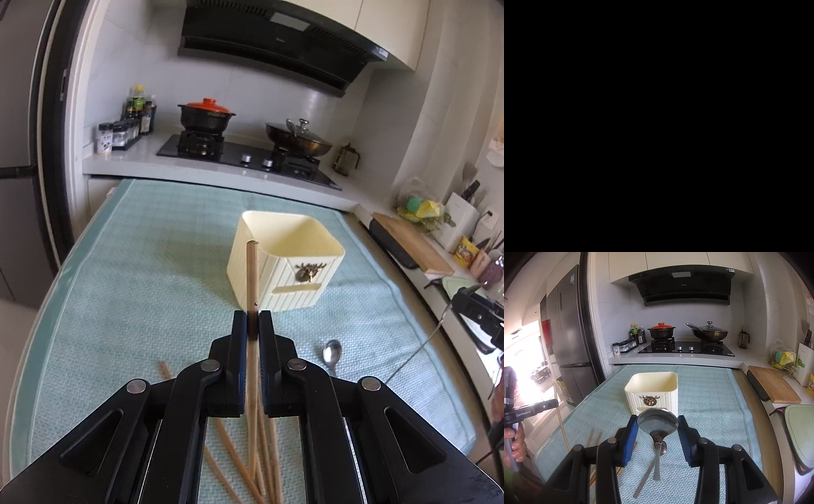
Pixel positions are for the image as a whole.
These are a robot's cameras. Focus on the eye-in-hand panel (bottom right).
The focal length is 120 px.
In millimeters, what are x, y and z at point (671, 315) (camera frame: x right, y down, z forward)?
(157, -758, 1103)

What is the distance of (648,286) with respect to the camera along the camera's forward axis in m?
0.83

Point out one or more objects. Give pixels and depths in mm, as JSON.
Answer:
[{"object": "spoon", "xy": [658, 422], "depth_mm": 104}]

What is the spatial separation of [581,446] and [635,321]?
4.728ft

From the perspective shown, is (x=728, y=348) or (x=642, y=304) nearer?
(x=728, y=348)

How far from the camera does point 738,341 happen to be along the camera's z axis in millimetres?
993

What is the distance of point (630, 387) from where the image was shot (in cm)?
39.1

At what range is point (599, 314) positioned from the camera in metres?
0.74

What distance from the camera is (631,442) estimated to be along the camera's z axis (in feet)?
0.26

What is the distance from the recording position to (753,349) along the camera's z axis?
0.75 metres

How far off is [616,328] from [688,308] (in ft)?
2.47

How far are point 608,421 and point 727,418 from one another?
0.43m

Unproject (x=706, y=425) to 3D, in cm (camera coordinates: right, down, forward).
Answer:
(16.0, 12.7, 35.1)

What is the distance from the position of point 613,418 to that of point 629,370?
43.6 centimetres

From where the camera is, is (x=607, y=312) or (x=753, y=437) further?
(x=607, y=312)

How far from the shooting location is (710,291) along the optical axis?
0.73 metres

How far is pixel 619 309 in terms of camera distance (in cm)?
95.3

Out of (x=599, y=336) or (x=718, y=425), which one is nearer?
(x=718, y=425)
